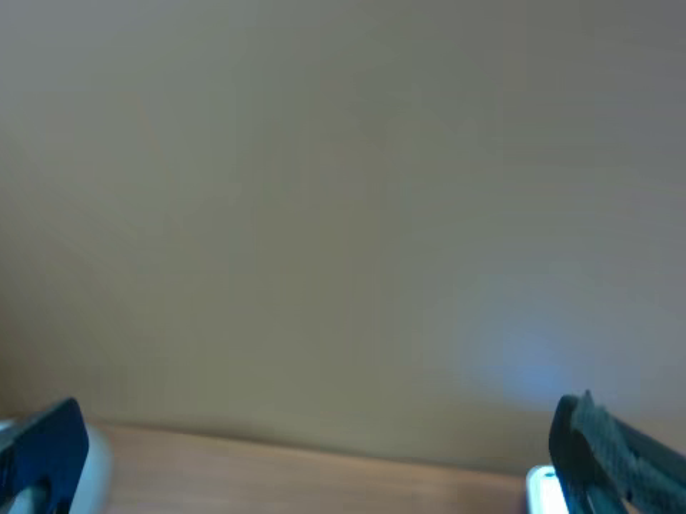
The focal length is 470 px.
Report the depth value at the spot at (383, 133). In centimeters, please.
44.6 cm
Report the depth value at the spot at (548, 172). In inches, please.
17.7 in
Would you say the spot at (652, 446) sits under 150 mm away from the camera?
Yep
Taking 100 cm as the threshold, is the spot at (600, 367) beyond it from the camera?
Nope
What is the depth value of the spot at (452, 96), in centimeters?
42.4 cm
